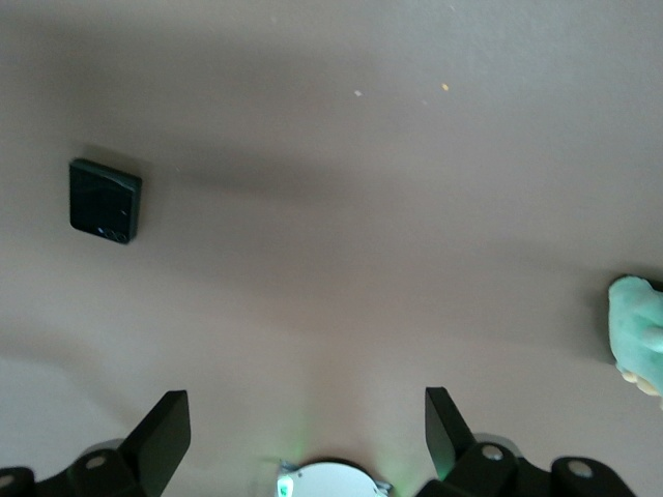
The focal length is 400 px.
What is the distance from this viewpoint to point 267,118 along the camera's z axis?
0.398 metres

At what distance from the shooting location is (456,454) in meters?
0.113

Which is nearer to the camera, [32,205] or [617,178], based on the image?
[617,178]

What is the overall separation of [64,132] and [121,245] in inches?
5.43

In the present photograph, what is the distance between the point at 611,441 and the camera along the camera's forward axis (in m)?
0.566

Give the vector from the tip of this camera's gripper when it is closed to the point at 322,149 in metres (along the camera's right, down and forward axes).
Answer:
(-0.001, -0.162, 0.244)

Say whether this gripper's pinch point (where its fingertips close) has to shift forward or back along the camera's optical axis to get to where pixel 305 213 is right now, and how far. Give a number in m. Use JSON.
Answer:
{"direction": "forward", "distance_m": 0.278}

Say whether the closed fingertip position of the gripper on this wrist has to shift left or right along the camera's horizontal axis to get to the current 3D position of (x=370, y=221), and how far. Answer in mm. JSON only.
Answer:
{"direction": "right", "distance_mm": 51}

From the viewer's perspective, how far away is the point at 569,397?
1.753 ft

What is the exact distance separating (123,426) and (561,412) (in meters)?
0.666

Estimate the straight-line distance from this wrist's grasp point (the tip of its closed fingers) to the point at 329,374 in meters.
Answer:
0.403

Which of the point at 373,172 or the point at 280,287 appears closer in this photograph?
the point at 373,172

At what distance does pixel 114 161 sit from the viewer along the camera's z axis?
1.418ft

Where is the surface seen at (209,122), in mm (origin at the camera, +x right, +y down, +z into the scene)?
(-126, -129, 404)

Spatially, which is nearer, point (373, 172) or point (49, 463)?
point (373, 172)

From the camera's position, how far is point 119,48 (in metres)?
0.379

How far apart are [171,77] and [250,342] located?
33.1 centimetres

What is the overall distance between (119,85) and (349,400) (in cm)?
48.0

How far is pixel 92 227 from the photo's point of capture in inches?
17.90

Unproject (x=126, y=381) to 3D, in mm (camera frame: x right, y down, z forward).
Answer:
(-309, 197, 594)

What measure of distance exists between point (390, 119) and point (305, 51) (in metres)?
0.101

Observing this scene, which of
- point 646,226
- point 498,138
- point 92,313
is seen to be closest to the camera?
point 498,138

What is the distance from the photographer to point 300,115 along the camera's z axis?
39.3 cm

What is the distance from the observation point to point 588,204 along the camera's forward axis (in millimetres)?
410

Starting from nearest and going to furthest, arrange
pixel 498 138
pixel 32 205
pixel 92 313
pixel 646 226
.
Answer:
pixel 498 138 < pixel 646 226 < pixel 32 205 < pixel 92 313

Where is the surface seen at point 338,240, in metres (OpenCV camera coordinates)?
(0.005, -0.011, 0.454)

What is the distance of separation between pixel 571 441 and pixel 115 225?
0.675m
